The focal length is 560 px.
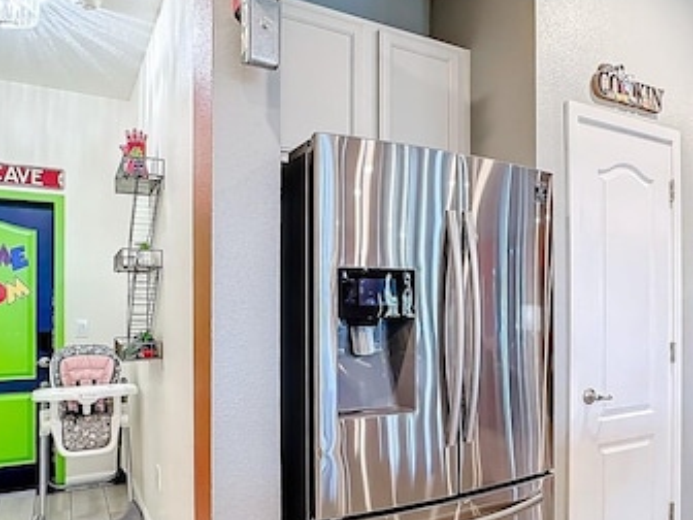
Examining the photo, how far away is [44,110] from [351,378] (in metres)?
3.64

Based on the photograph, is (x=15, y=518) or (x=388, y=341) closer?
(x=388, y=341)

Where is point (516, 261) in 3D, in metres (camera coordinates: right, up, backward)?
(0.61, -0.01, -1.94)

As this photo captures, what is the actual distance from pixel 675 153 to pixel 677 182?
0.14 meters

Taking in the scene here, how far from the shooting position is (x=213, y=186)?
5.44 feet

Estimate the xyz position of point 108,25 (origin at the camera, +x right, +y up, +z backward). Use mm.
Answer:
(-1294, 1276, -3352)

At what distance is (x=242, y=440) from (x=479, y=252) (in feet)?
3.12

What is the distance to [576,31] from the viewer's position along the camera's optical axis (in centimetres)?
237

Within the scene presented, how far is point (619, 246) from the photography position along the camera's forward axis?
2.44 m

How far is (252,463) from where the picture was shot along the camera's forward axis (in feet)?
5.35

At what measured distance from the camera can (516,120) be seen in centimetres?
233

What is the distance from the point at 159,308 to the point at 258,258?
1805 mm

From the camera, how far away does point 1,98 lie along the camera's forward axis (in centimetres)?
421

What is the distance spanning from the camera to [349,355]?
1741 millimetres

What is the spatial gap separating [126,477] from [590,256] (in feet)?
11.2

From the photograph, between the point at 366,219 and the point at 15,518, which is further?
the point at 15,518

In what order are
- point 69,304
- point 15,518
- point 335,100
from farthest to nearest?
1. point 69,304
2. point 15,518
3. point 335,100

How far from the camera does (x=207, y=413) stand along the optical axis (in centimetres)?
164

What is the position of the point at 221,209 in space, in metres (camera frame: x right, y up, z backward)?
(-0.35, 0.14, -1.66)

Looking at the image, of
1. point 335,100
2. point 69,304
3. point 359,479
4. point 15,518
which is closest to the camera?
point 359,479

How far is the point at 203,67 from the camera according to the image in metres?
1.80

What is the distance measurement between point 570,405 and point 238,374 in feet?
4.58
